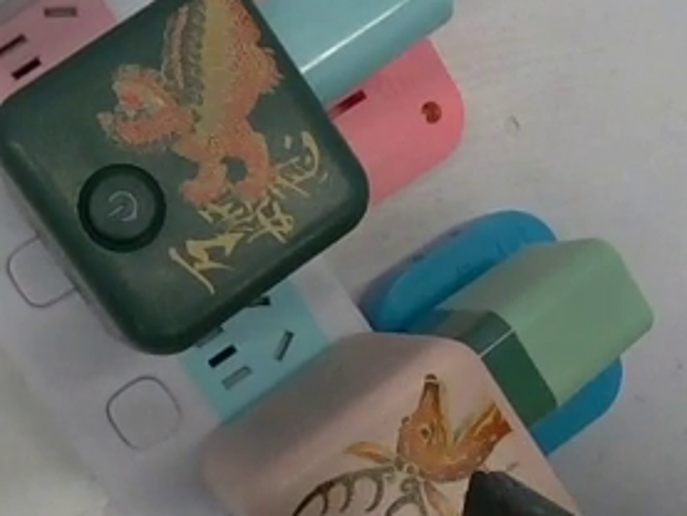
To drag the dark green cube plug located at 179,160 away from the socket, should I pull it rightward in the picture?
yes
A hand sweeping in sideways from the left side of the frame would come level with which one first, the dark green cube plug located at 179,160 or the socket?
the socket
